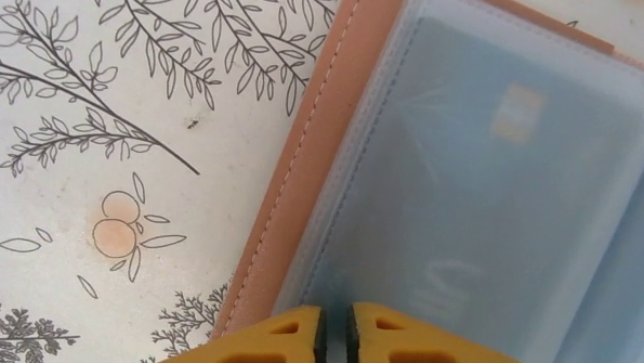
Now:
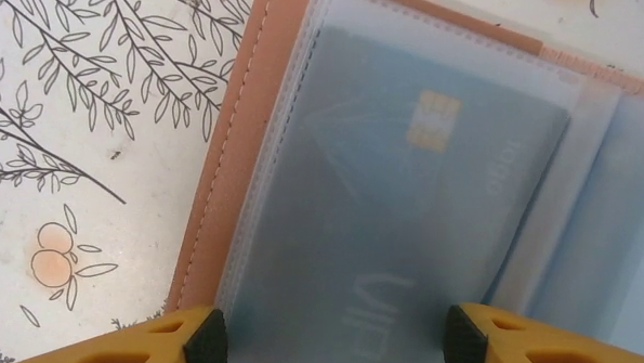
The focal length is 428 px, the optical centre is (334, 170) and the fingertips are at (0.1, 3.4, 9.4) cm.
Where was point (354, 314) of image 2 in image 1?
[422, 297]
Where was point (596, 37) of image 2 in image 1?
out of view
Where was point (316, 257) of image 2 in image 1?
[396, 235]
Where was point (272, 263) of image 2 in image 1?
[353, 241]
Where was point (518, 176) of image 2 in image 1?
[595, 173]
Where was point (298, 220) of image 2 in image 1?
[382, 200]
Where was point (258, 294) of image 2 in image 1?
[334, 274]
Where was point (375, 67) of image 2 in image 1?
[467, 56]
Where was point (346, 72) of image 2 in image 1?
[440, 59]
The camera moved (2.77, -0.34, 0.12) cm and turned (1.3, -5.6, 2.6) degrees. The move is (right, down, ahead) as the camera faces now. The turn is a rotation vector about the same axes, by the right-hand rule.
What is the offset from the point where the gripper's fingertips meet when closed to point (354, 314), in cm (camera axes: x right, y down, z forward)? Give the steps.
Match in image 1: (422, 297)
Lens distortion: small
Corrected for the turn = (422, 297) rotated by (-1.3, 5.6, -2.6) degrees = (474, 306)
Disparity in x = 474 - 354 = 120 px
Pixels from centre = 474 - 334 = 140 px
Depth = (focal length * move right - pixels from centre * move ahead) / disparity = (428 * 2.77 - 140 * 0.12) / 120 = (1185.56 - 16.8) / 120 = 1168.76 / 120 = 9.7 cm
Right of the camera = (x - centre x) * depth / focal length = (354 - 334) * 9.7 / 428 = 0.5 cm
Down from the camera = (y - centre y) * depth / focal length = (314 - 170) * 9.7 / 428 = 3.3 cm
Offset = (right, down, depth) - fingertips = (0.5, 3.3, 9.7) - (0.1, 3.4, 9.4) = (0.4, -0.1, 0.3) cm
Would the fingertips close on that exact spot? yes
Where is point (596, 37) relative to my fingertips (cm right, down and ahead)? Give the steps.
Match in image 1: out of view, so can't triangulate
Depth by eye ≈ 8.9 cm
Right of the camera = (x - centre x) * depth / focal length = (596 - 334) * 8.9 / 428 = 5.4 cm
Down from the camera = (y - centre y) * depth / focal length = (37 - 170) * 8.9 / 428 = -2.8 cm
Offset = (right, down, depth) - fingertips = (5.4, -2.8, 8.9) - (0.1, 3.4, 9.4) = (5.3, -6.2, -0.5) cm
Would the fingertips close on that exact spot? no
